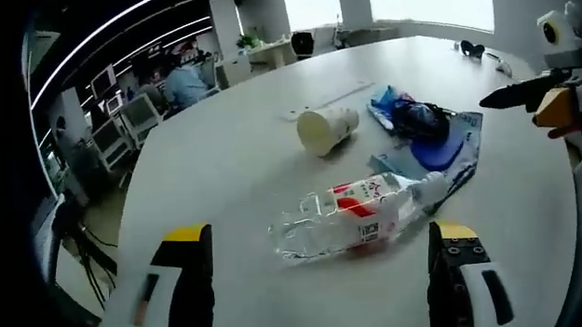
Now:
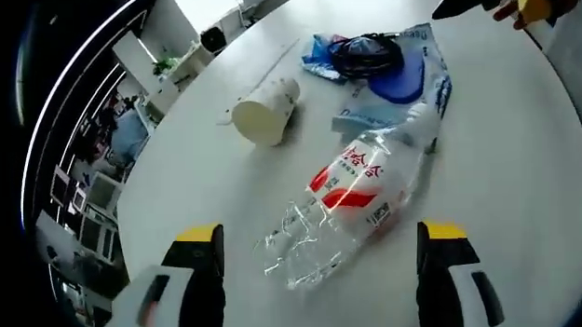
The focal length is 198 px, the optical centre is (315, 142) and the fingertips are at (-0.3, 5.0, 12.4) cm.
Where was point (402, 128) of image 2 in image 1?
[416, 183]
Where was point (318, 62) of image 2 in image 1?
[382, 110]
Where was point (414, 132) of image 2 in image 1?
[423, 191]
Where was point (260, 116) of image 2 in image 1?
[319, 129]
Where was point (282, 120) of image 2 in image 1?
[334, 140]
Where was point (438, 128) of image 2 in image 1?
[445, 197]
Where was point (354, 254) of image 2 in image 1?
[336, 255]
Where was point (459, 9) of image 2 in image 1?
[504, 104]
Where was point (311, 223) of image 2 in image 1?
[321, 212]
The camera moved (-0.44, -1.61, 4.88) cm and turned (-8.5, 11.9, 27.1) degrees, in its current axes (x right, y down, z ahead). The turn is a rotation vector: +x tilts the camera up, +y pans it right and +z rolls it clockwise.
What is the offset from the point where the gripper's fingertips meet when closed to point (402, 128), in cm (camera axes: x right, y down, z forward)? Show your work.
In image 1: (416, 183)
Lens distortion: too large to triangulate
Estimated depth ~ 13.8 cm
Right of the camera ~ 6.6 cm
Down from the camera ~ -1.1 cm
Offset = (right, down, depth) - fingertips = (6.6, -1.1, 13.8) - (-0.3, 5.0, 12.4) = (6.9, -6.1, 1.4) cm
Between the fingers? no
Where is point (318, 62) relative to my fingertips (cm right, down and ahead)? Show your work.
In image 1: (382, 110)
Lens distortion: small
With the camera's turn undone = (382, 110) rotated by (8.5, -11.9, -27.1) degrees = (313, 64)
Shift in x = 313 - 318 = -5 px, too small to triangulate
Estimated depth ~ 31.3 cm
Right of the camera ~ 0.6 cm
Down from the camera ~ -13.4 cm
Offset = (right, down, depth) - fingertips = (0.6, -13.4, 31.3) - (-0.3, 5.0, 12.4) = (0.9, -18.4, 18.9) cm
Between the fingers? no
